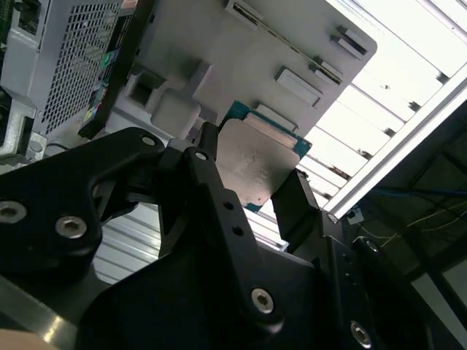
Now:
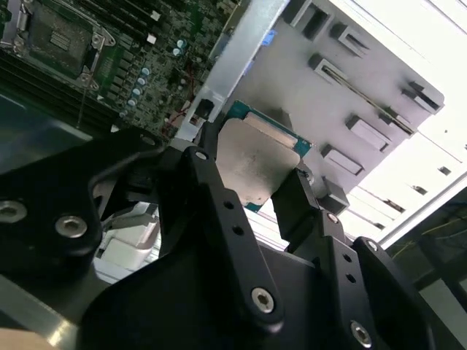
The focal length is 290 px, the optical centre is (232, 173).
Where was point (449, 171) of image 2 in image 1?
[393, 133]
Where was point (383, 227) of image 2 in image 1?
[331, 197]
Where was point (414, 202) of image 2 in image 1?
[360, 168]
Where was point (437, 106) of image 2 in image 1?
[365, 51]
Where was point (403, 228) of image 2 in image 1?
[352, 198]
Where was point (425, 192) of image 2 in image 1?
[371, 156]
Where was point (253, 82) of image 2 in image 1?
[167, 29]
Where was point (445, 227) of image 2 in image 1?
[430, 219]
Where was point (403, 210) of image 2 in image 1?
[350, 177]
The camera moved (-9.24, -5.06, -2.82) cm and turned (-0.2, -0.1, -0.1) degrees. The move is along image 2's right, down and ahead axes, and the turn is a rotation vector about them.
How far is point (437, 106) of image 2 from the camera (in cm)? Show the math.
Same point in image 1: (365, 51)
Lens distortion: small
Without the rotation = (365, 51) rotated by (0.2, 0.1, 0.1) degrees = (366, 50)
Disparity in x = 366 − 437 = -71 px
Pixels from centre = 366 − 232 = 134 px
Depth = (focal length × move right − pixels from centre × move ahead) / disparity = (290 × (-9.24) − 134 × (-2.82)) / (-71) = (-2679.6 − (-377.88)) / (-71) = -2301.72 / (-71) = 32.4 cm
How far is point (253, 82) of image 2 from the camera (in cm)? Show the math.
Same point in image 1: (167, 29)
Lens distortion: small
Without the rotation = (167, 29) rotated by (0.2, 0.1, 0.1) degrees = (168, 28)
Disparity in x = 168 − 253 = -85 px
Pixels from centre = 168 − 232 = -64 px
Depth = (focal length × move right − pixels from centre × move ahead) / disparity = (290 × (-9.24) − (-64) × (-2.82)) / (-85) = (-2679.6 − 180.48) / (-85) = -2860.08 / (-85) = 33.6 cm
